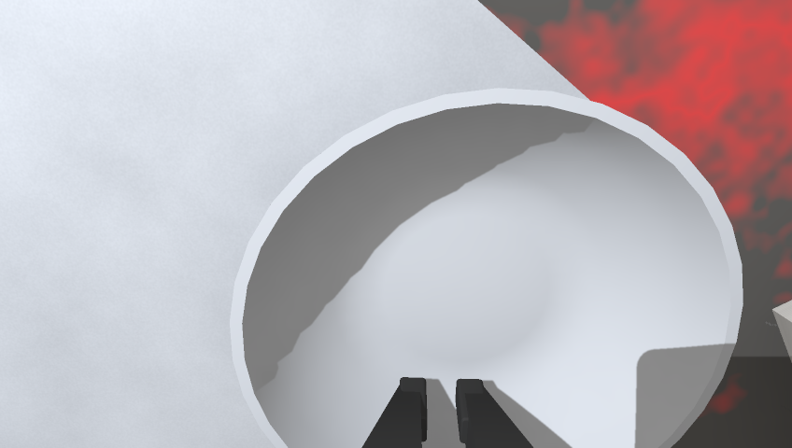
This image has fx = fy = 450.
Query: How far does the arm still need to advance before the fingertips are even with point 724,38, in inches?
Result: about 0.9 inches
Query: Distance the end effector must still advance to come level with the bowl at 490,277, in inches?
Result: about 0.4 inches
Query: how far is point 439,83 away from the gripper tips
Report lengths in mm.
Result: about 94 millimeters
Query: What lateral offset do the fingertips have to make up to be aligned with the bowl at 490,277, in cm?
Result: right by 1.5 centimeters
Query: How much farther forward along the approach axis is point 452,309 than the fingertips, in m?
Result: about 0.009 meters
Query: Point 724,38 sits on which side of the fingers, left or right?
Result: right
